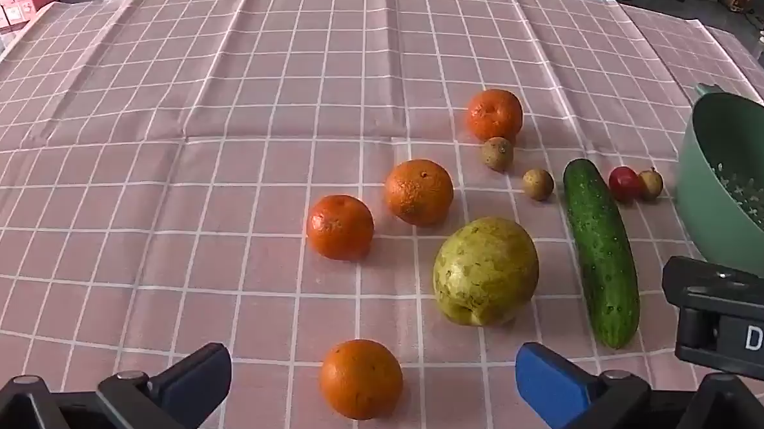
Treating the image as a 2D array with row 0 at the bottom, is the yellow-green fruit near x=486, y=267 in a higher-numbered row than the orange near x=361, y=375? yes
If the robot grabbed at the view's centre and missed the green cucumber, on which side of the green cucumber did that attempt land, right or left? left
Packing a shelf left to right in the order shown in the photo, does the yellow-green fruit near x=486, y=267 go in before or after the green cucumber? before
Measured horizontally, which is nearer the right border of the photo: the orange near x=361, y=375 or the yellow-green fruit near x=486, y=267? the yellow-green fruit
